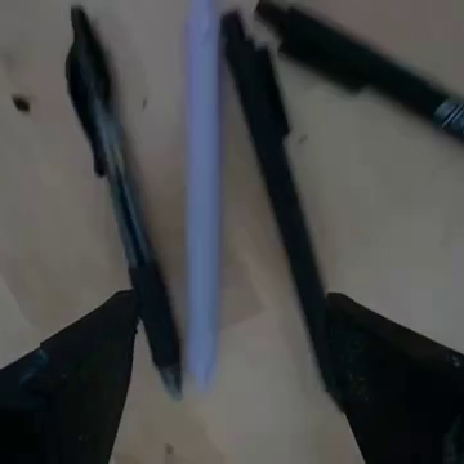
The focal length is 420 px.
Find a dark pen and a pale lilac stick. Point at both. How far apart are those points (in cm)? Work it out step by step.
Dark pen: at (88, 72), depth ≈ 14.4 cm
Pale lilac stick: at (203, 34), depth ≈ 14.0 cm
Difference in the image plane ≈ 4.1 cm
Depth difference = 14.4 − 14.0 = 0.4 cm
Total distance = √(difference in the image plane² + depth difference²) = √(4.1² + 0.4²) = 4.1 cm
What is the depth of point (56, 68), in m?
0.152
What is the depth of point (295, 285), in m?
0.156
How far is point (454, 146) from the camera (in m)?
0.144
